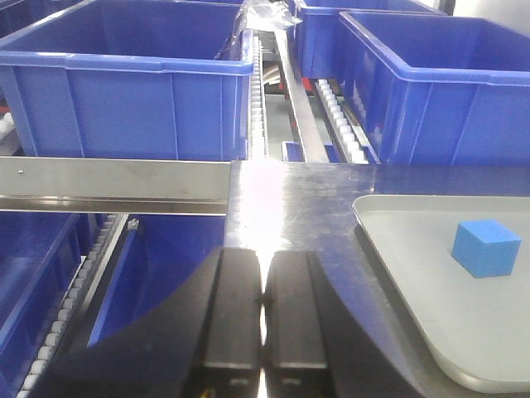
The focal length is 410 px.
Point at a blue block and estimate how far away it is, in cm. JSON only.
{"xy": [486, 246], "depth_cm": 33.9}
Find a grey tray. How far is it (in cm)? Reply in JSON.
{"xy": [472, 321], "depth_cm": 31.0}
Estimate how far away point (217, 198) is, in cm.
63.8
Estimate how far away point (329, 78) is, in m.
1.001
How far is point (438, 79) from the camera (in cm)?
53.8
